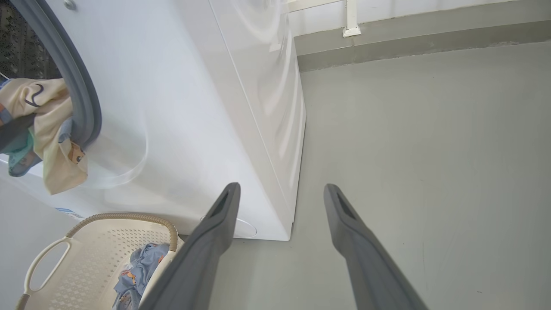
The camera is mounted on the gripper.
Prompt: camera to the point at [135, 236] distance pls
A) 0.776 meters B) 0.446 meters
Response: B

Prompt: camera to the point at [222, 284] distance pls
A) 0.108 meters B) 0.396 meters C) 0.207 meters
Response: B

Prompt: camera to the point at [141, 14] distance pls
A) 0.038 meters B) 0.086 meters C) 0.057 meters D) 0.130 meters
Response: D

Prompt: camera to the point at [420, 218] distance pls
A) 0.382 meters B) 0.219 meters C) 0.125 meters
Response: A

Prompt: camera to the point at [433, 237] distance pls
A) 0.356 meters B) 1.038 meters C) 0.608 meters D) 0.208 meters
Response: A

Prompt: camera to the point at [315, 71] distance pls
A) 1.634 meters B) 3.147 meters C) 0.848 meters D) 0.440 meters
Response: C

